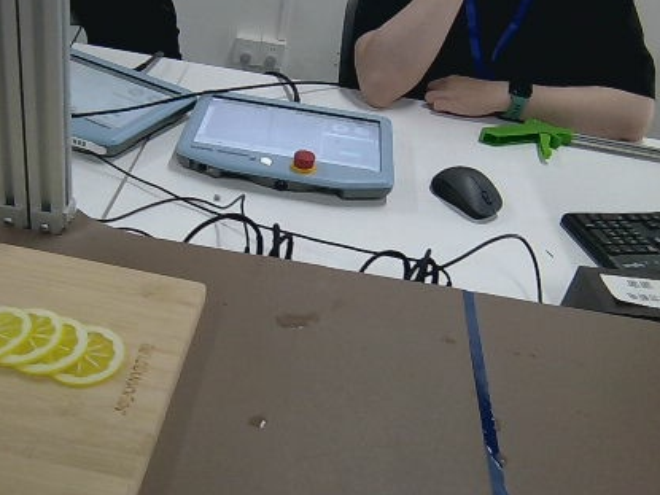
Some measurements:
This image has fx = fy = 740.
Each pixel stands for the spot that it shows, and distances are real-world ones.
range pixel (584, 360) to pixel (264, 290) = 11 inches.
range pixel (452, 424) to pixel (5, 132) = 17 inches.
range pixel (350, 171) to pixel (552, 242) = 11 inches.
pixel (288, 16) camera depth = 97 inches.
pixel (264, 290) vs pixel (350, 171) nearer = Pixel (264, 290).
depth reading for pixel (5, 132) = 23 inches.
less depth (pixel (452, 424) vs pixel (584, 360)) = Pixel (452, 424).
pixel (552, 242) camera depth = 39 inches.
